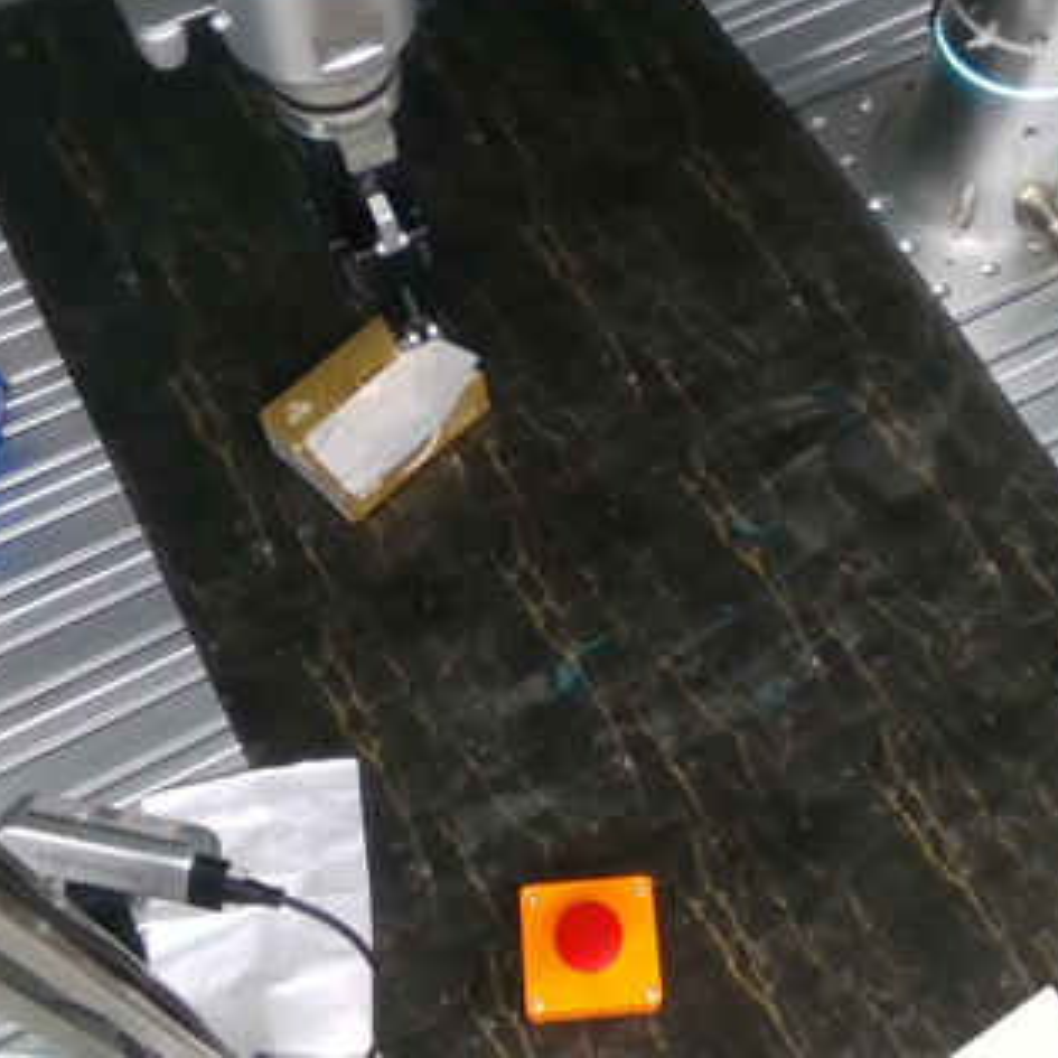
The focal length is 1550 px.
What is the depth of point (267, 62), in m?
0.733
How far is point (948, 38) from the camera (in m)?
1.090
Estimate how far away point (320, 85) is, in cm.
74.2
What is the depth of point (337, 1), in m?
0.702
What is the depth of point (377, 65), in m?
0.747
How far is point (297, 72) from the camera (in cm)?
73.4
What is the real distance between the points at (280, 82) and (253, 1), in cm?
4.8
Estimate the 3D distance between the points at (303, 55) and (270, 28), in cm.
2.1
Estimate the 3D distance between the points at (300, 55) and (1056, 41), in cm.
54.4
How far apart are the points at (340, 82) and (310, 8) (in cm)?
5.1
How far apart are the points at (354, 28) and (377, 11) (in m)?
0.014
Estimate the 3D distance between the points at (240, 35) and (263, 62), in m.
0.016
